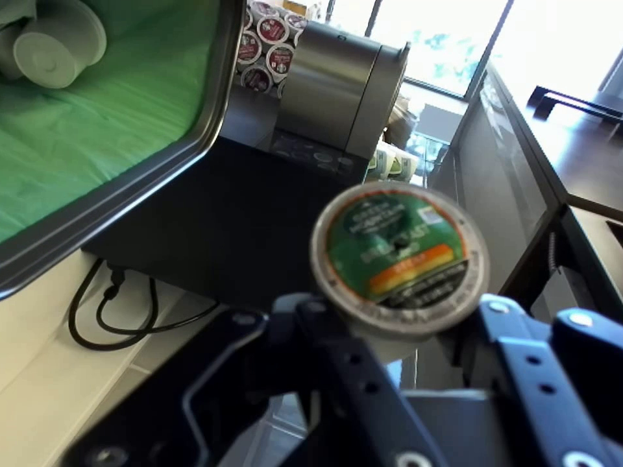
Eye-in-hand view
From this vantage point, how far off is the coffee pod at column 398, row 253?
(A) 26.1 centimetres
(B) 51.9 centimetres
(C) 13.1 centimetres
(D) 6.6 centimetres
(C)
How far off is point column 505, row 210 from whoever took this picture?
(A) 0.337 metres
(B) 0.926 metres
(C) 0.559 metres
(B)
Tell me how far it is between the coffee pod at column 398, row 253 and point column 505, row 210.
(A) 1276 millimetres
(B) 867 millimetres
(B)
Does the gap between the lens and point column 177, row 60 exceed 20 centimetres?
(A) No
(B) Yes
(B)
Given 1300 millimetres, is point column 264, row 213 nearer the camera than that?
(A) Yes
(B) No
(A)
